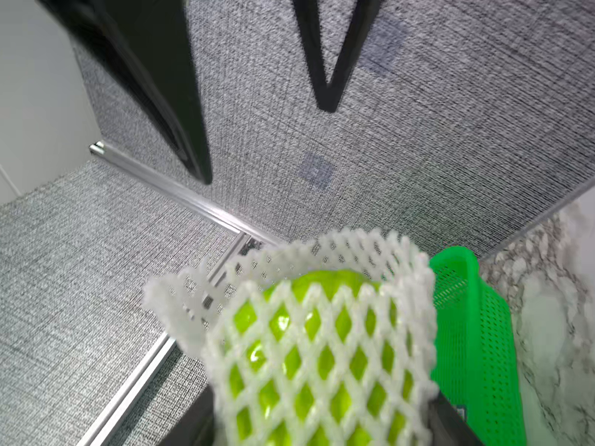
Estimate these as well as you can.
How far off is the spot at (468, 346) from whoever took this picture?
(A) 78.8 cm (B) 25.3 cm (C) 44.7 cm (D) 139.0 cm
B

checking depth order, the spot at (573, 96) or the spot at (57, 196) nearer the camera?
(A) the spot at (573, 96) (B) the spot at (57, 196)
A

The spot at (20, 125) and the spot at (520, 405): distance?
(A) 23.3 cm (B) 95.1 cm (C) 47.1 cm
B

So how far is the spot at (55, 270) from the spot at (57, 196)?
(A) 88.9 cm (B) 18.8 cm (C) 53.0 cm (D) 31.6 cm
B

